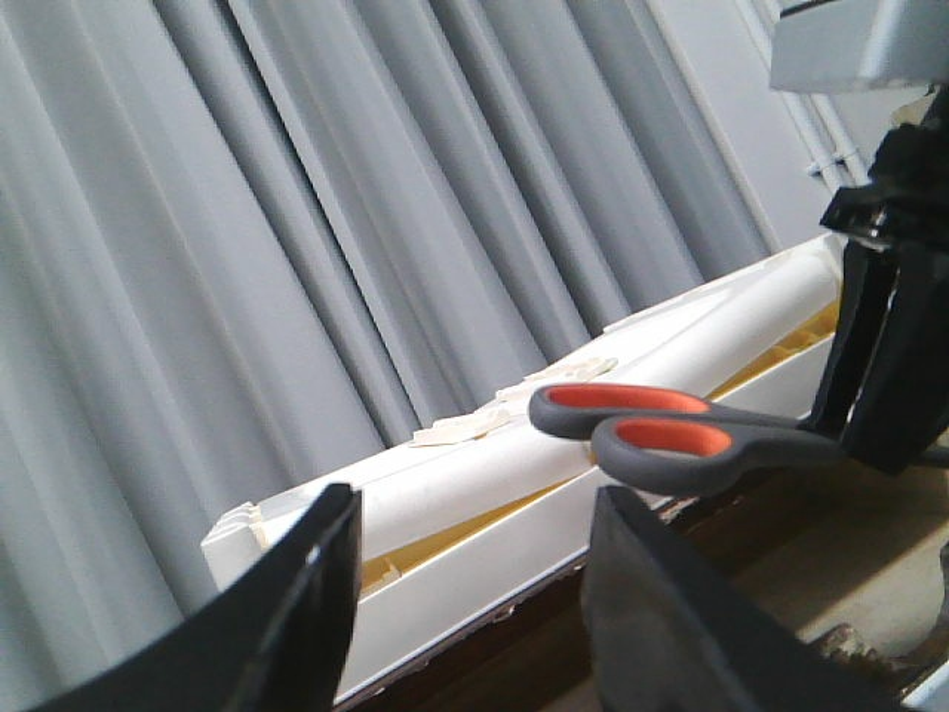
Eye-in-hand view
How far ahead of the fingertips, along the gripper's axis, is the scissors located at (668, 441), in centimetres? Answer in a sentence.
Along where the gripper points, the separation between its tips and the scissors located at (668, 441) is 10.2cm.

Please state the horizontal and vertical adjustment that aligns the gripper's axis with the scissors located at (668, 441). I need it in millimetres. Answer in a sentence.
Aligning the claw with the scissors located at (668, 441) in the gripper frame takes 62mm to the right and 41mm down.

